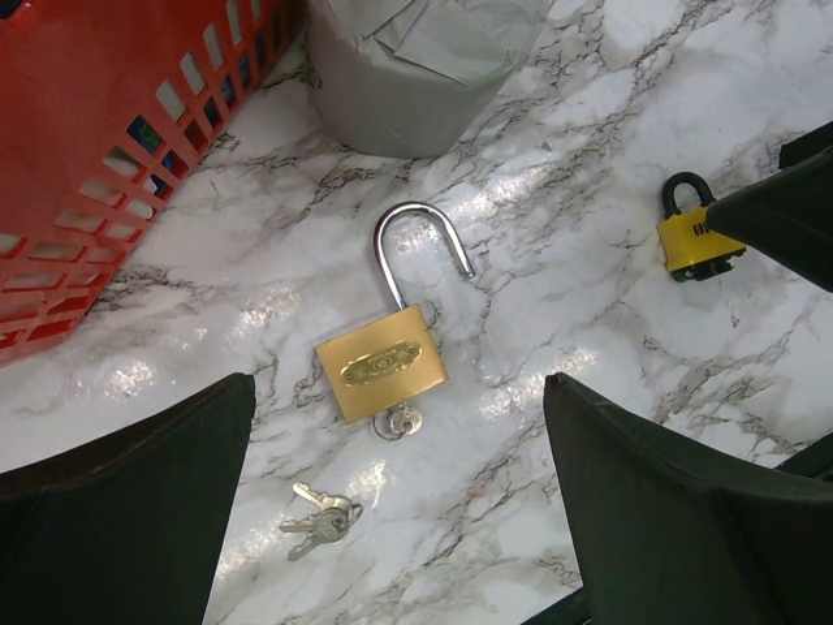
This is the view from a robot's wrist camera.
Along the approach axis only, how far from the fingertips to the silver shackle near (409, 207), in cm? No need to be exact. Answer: 17 cm
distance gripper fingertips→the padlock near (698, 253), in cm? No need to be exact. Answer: 26 cm
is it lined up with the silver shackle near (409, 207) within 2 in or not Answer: No
